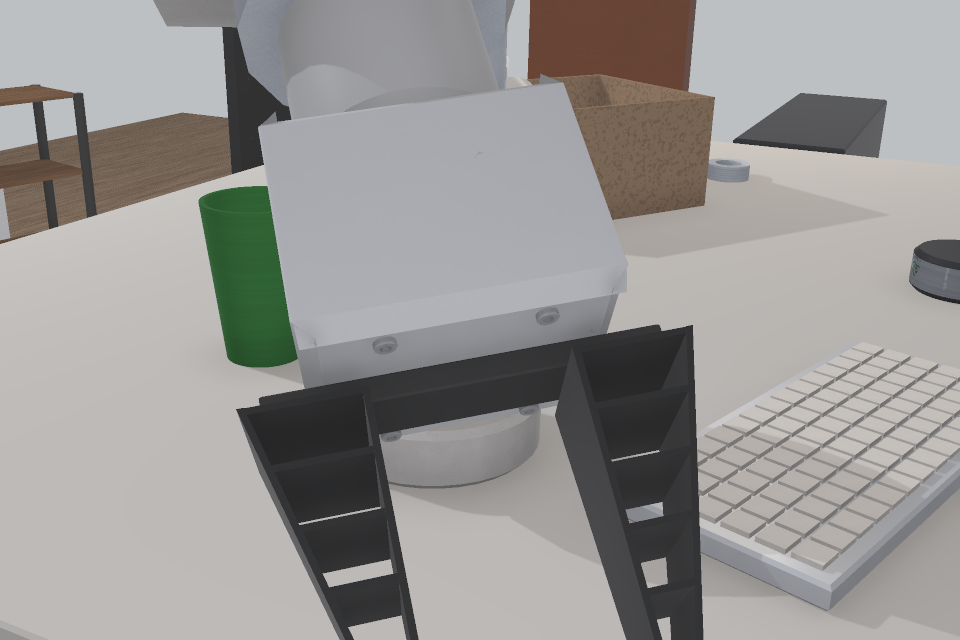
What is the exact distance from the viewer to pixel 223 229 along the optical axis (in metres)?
0.68

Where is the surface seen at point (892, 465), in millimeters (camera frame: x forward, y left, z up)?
(574, -226, -80)

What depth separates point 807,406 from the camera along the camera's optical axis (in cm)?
64.0

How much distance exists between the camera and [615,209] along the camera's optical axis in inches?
43.43

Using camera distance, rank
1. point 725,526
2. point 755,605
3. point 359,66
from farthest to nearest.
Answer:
point 725,526, point 755,605, point 359,66

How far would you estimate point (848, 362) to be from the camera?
707 millimetres

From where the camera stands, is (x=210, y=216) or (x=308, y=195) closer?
(x=308, y=195)

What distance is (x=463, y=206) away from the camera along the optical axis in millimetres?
220

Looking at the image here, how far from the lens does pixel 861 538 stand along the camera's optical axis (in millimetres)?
507

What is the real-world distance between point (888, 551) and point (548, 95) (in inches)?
14.66

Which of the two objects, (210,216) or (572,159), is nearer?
(572,159)

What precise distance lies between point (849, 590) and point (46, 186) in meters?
2.32

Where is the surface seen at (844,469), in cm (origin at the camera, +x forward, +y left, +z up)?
(56.7, -19.8, -8.1)

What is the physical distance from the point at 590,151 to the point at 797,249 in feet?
0.74

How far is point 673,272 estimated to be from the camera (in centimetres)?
94.0

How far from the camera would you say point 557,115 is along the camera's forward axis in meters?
0.23

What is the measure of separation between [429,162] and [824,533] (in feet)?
1.18
